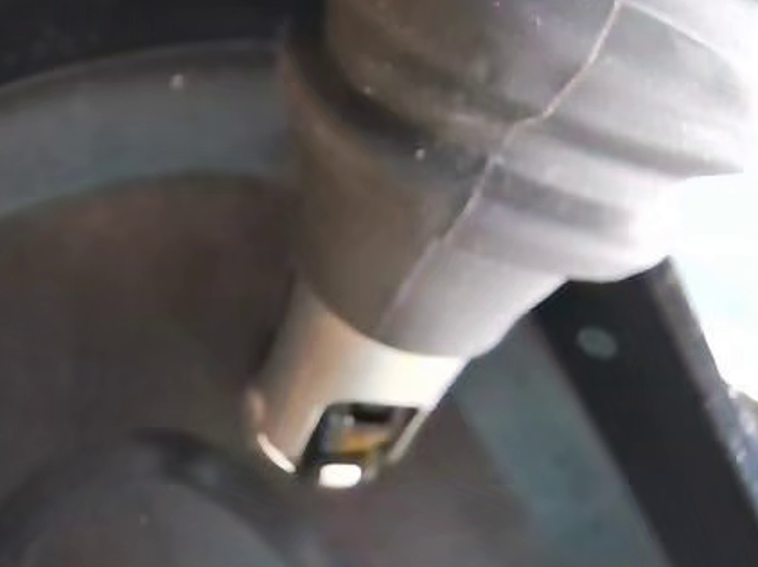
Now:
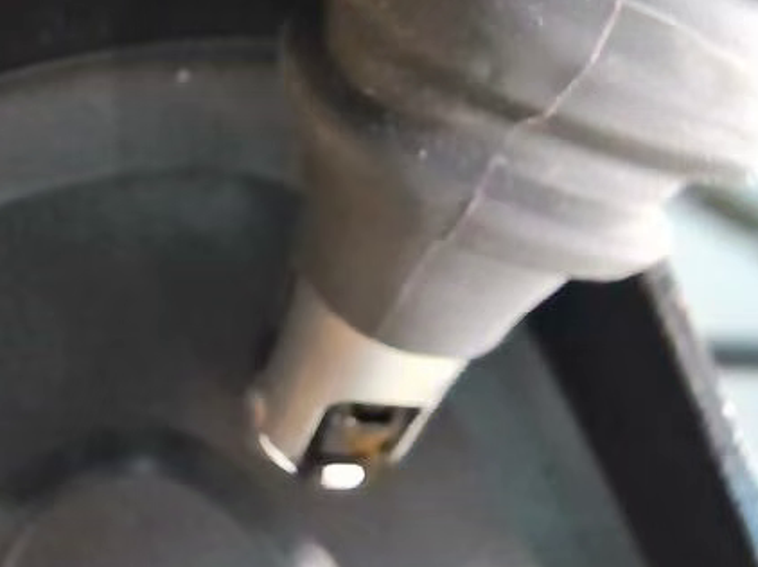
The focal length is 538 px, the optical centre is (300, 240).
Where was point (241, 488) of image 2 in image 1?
moved
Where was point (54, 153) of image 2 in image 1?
moved
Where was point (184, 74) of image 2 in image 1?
moved
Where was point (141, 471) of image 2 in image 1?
moved
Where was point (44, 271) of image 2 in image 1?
moved
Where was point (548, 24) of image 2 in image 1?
moved
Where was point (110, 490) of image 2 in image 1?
moved
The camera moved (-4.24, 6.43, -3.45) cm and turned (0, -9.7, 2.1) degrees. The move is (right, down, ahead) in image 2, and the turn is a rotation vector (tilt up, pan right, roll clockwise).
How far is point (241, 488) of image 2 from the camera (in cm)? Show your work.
In image 1: it moved, so can't triangulate
Depth by eye ~ 8.4 cm
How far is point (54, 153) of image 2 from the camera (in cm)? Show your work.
In image 1: it moved, so can't triangulate
Depth by eye ~ 8.7 cm
